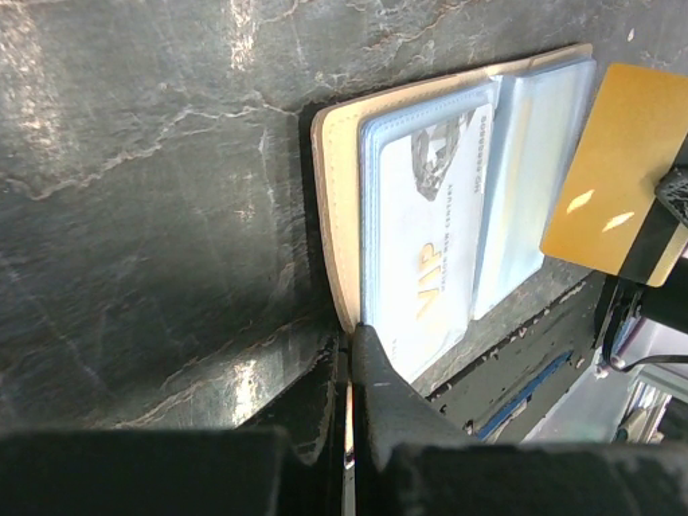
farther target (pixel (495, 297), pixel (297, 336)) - pixel (495, 297)
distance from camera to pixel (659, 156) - 0.201m
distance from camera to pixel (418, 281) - 0.163m
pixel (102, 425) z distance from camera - 0.110m
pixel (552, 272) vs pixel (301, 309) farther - pixel (552, 272)
